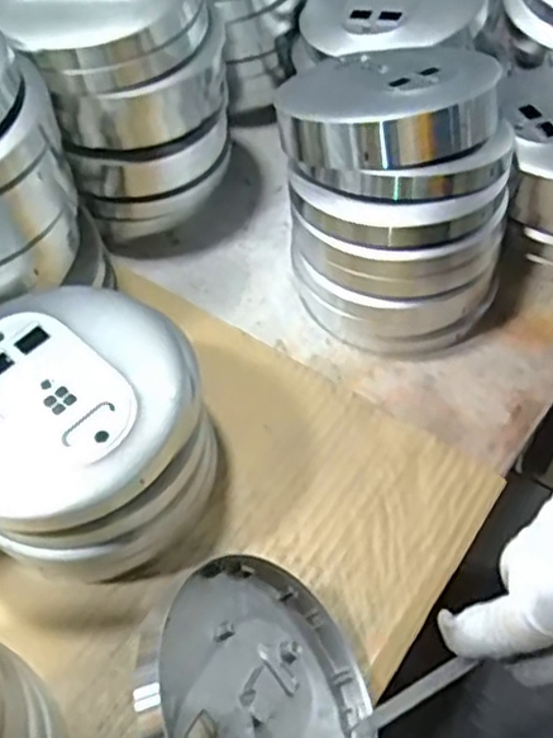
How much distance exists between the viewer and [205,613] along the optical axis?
363mm

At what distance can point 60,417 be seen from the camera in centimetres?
38.6

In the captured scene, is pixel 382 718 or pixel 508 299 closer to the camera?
pixel 382 718

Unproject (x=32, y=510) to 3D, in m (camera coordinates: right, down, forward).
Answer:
(-0.112, 0.065, 0.365)

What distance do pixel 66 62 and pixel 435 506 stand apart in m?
0.341

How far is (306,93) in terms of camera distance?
476mm

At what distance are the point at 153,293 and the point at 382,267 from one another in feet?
0.550

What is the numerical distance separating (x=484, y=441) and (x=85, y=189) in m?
0.312

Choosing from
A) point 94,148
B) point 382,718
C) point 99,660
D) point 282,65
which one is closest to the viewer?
point 382,718

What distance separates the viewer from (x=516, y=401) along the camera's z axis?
49.9 centimetres

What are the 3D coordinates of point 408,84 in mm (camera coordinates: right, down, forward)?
(76, -163, 451)

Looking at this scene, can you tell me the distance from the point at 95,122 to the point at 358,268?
19.1 centimetres

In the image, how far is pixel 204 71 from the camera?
1.715 ft

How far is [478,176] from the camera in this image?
18.12 inches

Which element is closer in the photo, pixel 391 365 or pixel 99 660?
pixel 99 660

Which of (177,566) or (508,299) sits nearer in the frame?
(177,566)

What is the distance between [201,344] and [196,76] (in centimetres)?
17.6

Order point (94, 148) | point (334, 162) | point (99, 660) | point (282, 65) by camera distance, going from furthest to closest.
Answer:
point (282, 65), point (94, 148), point (334, 162), point (99, 660)

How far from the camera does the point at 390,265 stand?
0.467 meters

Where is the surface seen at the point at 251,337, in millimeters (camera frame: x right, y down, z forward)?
(-17, -21, 530)

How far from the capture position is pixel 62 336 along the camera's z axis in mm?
411

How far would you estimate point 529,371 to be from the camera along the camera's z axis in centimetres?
50.6

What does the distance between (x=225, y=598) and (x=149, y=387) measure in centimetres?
10.9
